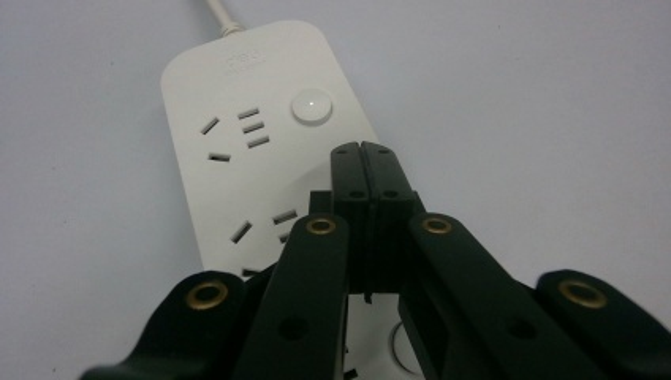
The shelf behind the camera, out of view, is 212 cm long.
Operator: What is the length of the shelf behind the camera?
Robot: The shelf is 212 cm long.
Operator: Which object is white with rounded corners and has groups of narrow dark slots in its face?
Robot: It is a power strip.
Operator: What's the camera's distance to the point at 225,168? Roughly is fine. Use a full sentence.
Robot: The estimated depth of the point at 225,168 from the camera is 0.12 meters.
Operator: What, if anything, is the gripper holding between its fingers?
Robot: The gripper is holding nothing between its fingers.
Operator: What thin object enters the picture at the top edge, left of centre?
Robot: A white cable
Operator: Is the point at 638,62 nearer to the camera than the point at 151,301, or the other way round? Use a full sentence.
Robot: When the point at 151,301 and the point at 638,62 are compared by distance to the camera, the closer is the point at 151,301.
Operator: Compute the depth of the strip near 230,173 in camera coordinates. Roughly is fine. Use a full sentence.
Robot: The depth of the strip near 230,173 is 0.12 meters.
